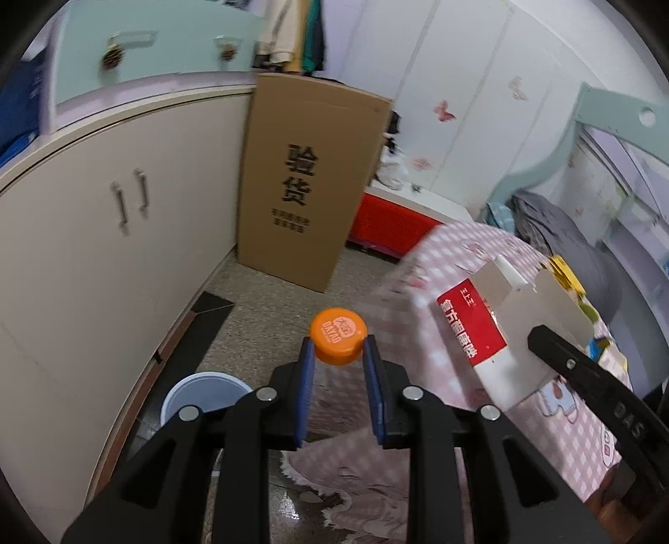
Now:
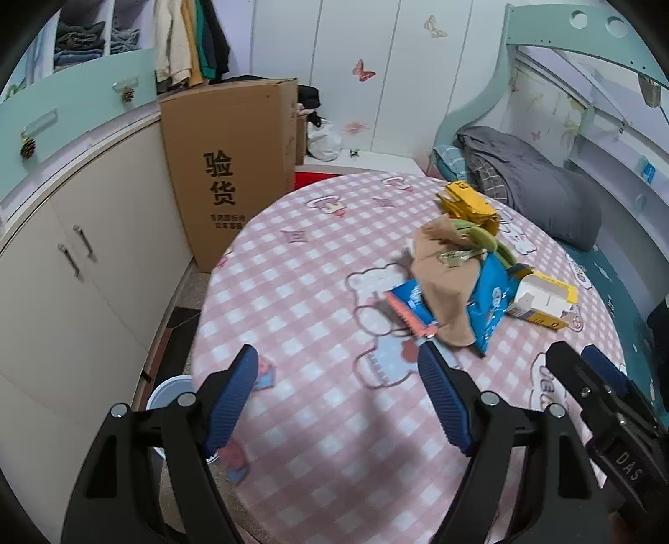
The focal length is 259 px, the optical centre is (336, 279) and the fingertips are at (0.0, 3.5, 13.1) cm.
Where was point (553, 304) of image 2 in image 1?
[615, 369]
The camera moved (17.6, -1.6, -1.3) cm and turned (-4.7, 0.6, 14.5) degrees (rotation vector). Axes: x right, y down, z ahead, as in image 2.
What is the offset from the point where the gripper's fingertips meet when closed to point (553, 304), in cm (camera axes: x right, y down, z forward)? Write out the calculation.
Same point in image 1: (615, 369)
Lens distortion: too large to triangulate
Depth ~ 18.9 cm
Right of the camera ~ 21.8 cm
Down from the camera ~ 2.5 cm
From the fingertips = (right, down, depth) - fingertips = (21.8, 2.5, 18.9) - (0.0, 3.5, 13.1) = (21.8, -1.0, 5.8) cm
Would closing now pinch that exact spot? no
